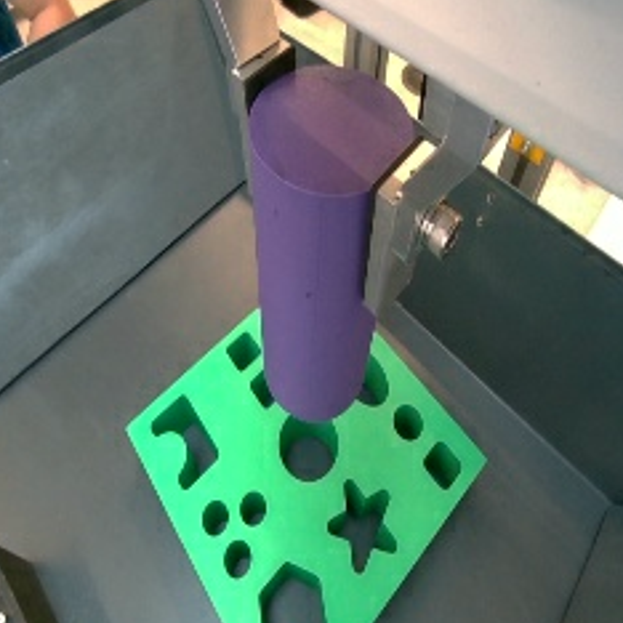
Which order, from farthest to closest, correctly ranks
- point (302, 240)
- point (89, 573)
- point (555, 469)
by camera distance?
point (555, 469), point (89, 573), point (302, 240)

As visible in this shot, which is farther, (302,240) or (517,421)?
(517,421)

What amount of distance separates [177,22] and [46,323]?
0.326 m

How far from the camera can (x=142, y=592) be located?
1.166 feet

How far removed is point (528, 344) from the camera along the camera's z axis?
15.69 inches

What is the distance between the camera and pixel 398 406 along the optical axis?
15.17 inches

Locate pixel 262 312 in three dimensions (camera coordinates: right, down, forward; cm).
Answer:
(-2.0, 0.0, 16.4)

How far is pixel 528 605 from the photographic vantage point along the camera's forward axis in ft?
1.173

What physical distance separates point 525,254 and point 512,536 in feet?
0.635

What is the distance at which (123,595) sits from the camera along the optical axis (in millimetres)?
354

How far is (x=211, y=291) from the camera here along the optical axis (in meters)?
0.505

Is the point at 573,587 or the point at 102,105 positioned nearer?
the point at 573,587

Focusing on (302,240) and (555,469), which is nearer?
(302,240)

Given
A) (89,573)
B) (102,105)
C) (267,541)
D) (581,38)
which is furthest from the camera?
(102,105)

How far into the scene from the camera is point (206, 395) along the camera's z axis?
38.7 centimetres

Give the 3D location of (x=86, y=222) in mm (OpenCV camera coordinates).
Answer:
(-266, -79, 481)

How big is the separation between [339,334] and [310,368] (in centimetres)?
1.9

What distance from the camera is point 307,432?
40.9 centimetres

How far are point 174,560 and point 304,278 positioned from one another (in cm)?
31.9

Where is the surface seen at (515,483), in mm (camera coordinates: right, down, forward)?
(197, 125, 404)

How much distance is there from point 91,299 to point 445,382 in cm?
41.4

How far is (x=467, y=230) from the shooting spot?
39.9 cm
